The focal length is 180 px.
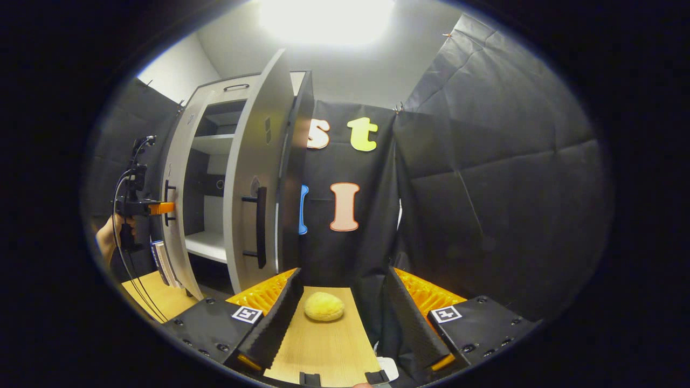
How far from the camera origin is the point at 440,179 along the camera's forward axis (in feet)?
1.977

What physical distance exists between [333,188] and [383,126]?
56.4 centimetres

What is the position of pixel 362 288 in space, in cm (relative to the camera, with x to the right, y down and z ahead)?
(10.6, 65.9, 97.7)

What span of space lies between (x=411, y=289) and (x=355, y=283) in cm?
106.8

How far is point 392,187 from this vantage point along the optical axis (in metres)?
1.016

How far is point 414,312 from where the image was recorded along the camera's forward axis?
0.074 m

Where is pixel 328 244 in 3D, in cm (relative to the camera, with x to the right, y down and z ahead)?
(-10.1, 30.4, 95.5)

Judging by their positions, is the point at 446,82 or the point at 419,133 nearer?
the point at 446,82

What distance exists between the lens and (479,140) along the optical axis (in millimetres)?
399

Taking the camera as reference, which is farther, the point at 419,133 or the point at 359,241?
the point at 359,241

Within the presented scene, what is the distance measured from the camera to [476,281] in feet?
1.247

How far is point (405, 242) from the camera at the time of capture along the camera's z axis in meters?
0.906

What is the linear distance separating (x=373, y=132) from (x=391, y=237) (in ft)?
2.470

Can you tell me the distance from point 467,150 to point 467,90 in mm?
263

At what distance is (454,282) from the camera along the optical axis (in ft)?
1.583

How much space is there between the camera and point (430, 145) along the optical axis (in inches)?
25.42

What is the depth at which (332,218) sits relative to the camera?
37.69 inches

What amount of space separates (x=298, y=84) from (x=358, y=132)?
0.610 m

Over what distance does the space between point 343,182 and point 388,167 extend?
0.305 meters

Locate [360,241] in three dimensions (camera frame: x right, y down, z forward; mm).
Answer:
(89, 303, 1042)

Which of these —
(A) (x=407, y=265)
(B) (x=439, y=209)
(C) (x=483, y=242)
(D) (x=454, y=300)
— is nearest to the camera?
(D) (x=454, y=300)

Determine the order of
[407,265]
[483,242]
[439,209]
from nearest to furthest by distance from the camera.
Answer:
[483,242] < [439,209] < [407,265]
